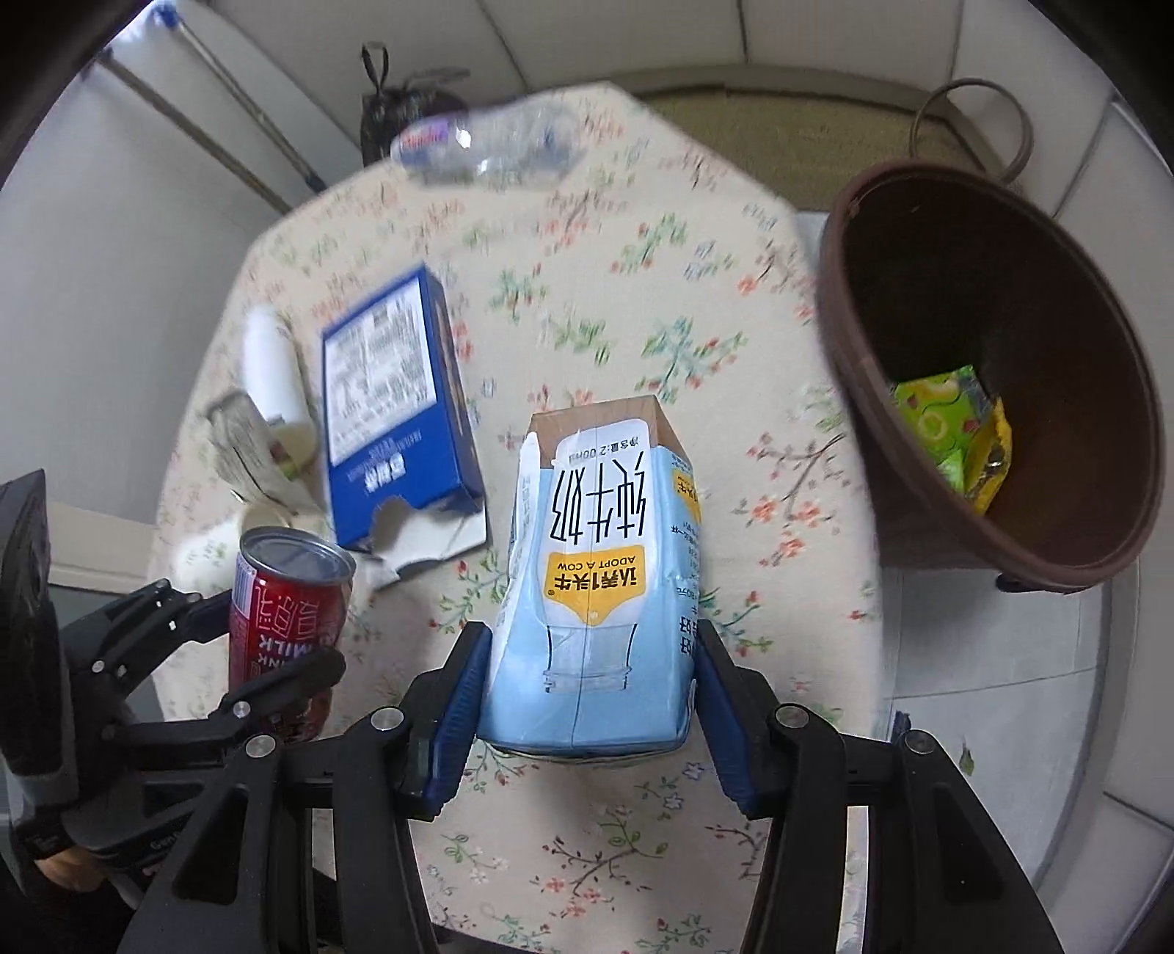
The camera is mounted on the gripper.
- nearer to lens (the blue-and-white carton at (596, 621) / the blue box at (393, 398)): blue-and-white carton
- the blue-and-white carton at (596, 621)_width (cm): 5
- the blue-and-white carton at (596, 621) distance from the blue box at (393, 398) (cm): 18
